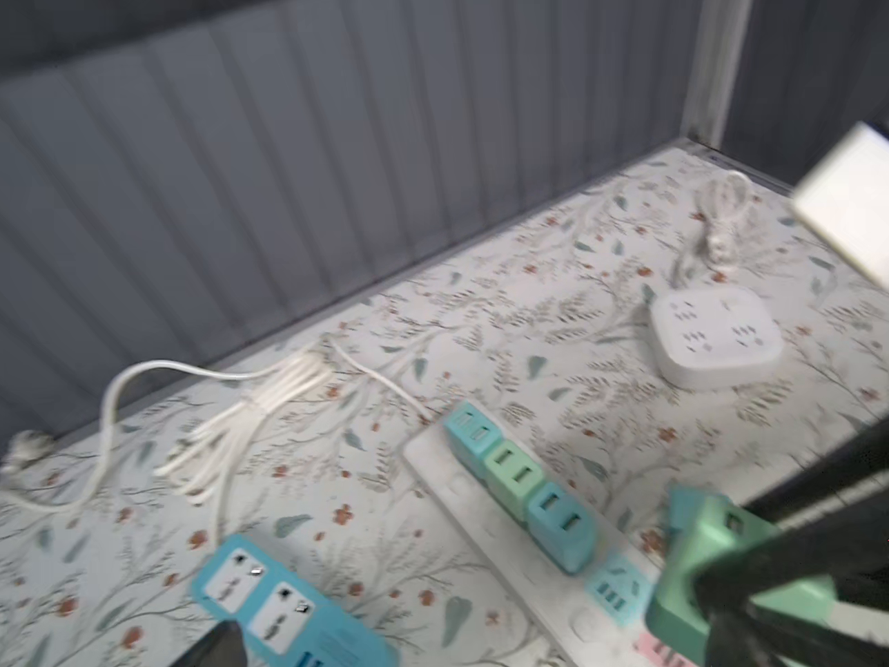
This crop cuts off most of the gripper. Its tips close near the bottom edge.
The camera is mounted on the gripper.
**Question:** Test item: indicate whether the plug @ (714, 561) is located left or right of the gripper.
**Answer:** That's right.

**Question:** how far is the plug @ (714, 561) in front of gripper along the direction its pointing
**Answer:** 4.5 cm more.

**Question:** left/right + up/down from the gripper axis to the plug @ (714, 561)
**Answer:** It's 7.7 cm to the right and 2.6 cm down in the gripper's frame.

